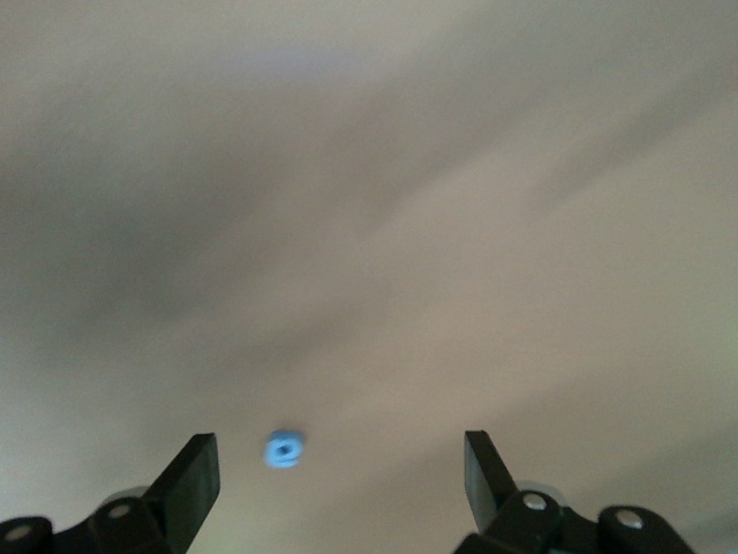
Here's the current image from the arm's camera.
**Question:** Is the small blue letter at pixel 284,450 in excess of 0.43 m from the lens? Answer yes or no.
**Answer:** no

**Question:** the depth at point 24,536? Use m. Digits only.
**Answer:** 0.096

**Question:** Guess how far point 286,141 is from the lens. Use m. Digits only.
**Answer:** 0.217

